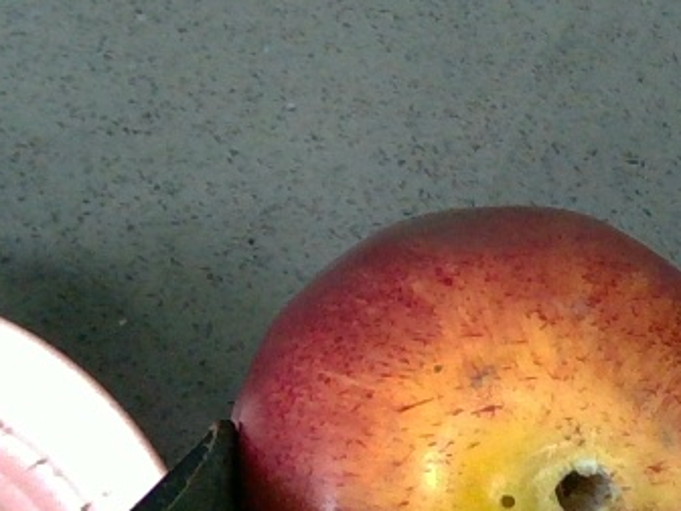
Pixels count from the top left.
**Question:** For the log: distance between the apple near (515, 477) and point (195, 98)? (in cm)
**Answer:** About 24.2 cm, straight-line.

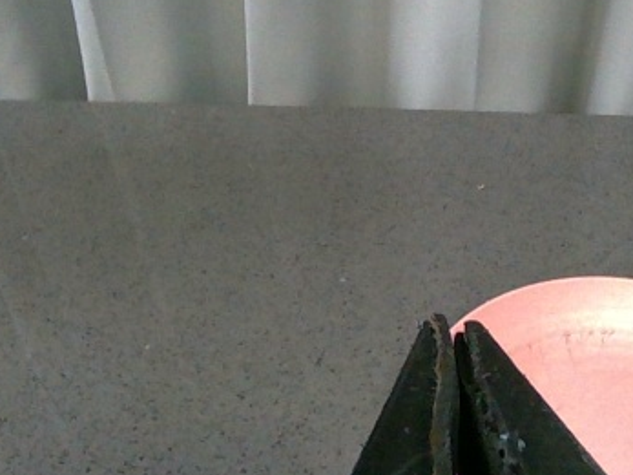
**Question:** For the log: distance between point (150, 39) and point (174, 413)? (in cm)
**Answer:** About 37.6 cm, straight-line.

